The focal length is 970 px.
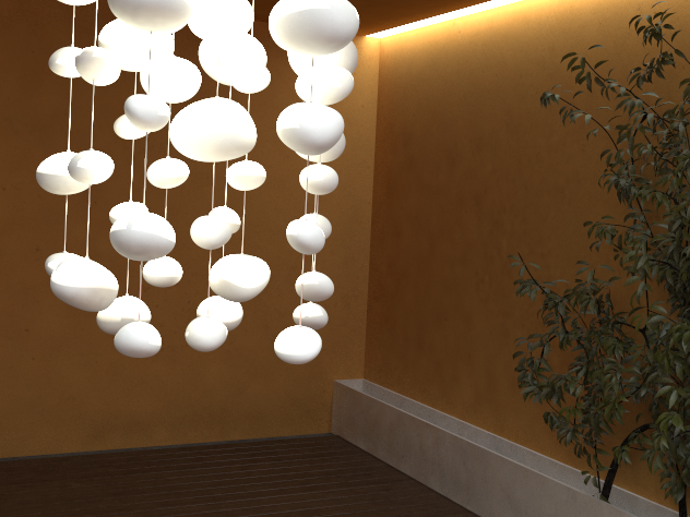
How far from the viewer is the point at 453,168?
6303 mm

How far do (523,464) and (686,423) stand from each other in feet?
4.28

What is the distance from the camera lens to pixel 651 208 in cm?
464

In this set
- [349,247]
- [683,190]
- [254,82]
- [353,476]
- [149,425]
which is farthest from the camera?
[349,247]

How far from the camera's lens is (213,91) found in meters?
6.77

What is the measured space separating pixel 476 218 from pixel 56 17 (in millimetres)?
2992

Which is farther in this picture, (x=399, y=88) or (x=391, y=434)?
(x=399, y=88)

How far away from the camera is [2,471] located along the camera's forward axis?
6035mm

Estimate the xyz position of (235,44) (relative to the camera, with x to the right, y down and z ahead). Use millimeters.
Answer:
(-237, -465, 2100)

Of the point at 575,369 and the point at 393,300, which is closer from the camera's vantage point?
the point at 575,369

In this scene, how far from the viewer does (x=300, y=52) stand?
5.47 feet

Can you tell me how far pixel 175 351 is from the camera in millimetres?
6803

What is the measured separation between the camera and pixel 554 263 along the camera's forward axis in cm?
533

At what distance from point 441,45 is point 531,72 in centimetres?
107

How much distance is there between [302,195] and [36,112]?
6.30 ft

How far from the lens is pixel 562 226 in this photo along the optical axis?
17.3 feet

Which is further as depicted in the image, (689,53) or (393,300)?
(393,300)

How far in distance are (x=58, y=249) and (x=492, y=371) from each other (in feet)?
9.57

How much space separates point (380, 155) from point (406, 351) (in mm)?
1500

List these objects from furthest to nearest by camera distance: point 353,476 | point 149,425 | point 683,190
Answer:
point 149,425 → point 353,476 → point 683,190

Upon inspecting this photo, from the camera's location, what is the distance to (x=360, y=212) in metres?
7.33

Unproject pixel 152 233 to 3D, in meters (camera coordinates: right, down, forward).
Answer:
(-0.31, -0.04, 1.59)

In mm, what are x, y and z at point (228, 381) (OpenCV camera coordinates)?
(-826, 875, 6987)
